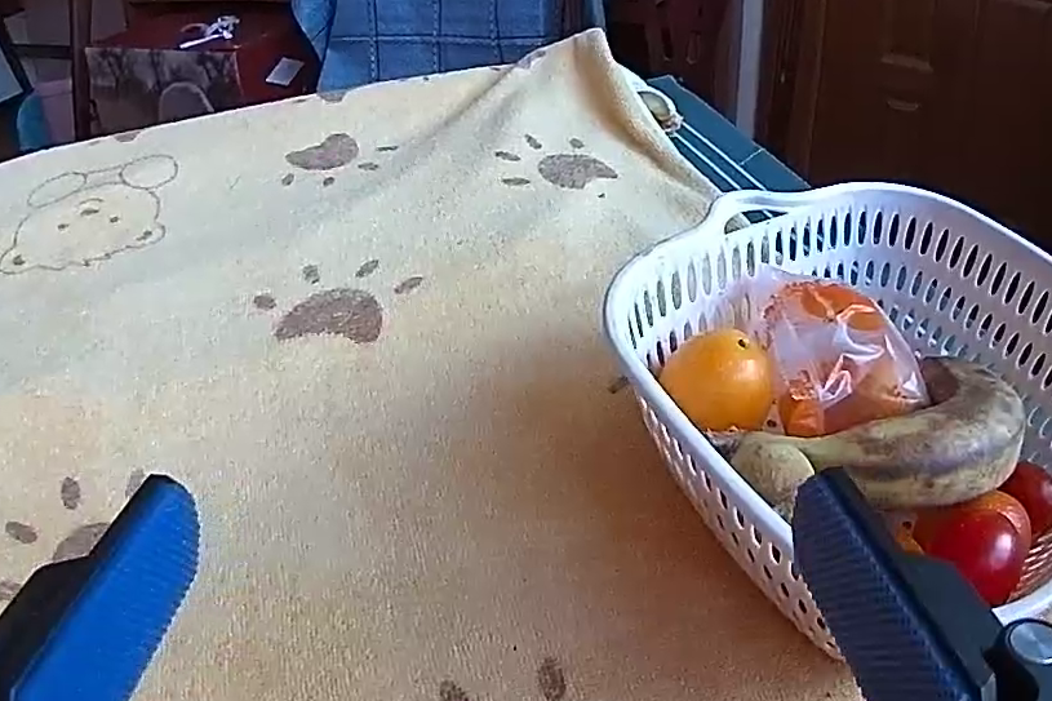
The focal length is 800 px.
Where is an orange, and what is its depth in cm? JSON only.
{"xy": [717, 378], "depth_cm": 22.4}
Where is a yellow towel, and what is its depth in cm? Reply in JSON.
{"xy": [194, 387], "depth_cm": 29.4}
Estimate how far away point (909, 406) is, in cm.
22.0
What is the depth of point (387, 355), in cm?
31.0
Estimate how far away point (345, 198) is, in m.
0.417
